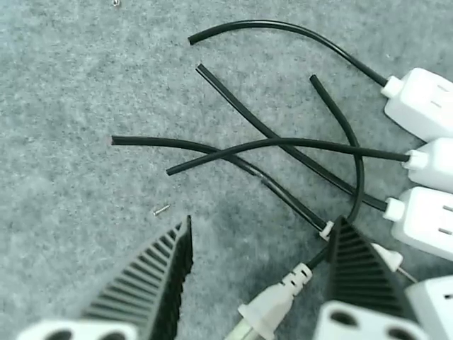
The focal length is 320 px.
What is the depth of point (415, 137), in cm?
16.3
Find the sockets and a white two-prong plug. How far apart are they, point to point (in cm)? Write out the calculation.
Sockets: pixel (425, 103), depth ≈ 15.3 cm
White two-prong plug: pixel (272, 307), depth ≈ 12.3 cm
Gap across the image ≈ 11.4 cm
Depth gap = 15.3 − 12.3 = 3.0 cm
Total distance = √(gap across the image² + depth gap²) = √(11.4² + 3.0²) = 11.8 cm
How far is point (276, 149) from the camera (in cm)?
15.6
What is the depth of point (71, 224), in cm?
14.2
